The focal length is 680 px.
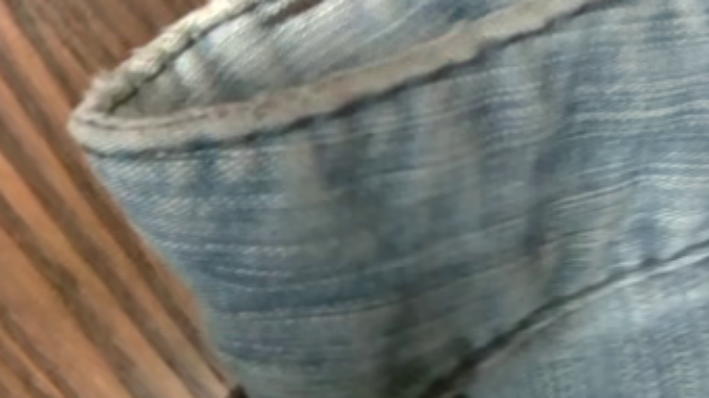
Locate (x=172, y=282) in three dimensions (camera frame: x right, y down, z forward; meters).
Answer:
(-0.025, 0.012, 0.094)

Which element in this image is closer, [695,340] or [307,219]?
[307,219]

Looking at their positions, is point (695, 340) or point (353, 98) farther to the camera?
point (695, 340)

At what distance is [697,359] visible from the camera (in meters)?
0.100

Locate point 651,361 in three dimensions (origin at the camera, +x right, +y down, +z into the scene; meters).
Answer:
(0.043, 0.024, 0.099)

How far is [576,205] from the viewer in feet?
0.282

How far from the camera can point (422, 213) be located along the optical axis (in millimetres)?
80

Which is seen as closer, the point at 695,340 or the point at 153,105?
the point at 153,105

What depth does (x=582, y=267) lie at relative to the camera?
0.091m

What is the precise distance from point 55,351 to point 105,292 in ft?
0.041

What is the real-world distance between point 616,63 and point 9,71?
0.072 m

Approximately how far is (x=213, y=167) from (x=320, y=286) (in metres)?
0.019

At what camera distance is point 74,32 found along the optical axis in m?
0.078

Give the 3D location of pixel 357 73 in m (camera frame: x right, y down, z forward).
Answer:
(0.000, -0.014, 0.076)

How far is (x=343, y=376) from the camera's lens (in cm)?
8.3

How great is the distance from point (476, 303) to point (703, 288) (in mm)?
35

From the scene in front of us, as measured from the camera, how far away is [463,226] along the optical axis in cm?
8.2

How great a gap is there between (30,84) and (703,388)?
0.339 ft

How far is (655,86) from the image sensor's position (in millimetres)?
81

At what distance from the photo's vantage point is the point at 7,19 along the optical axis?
0.077 meters
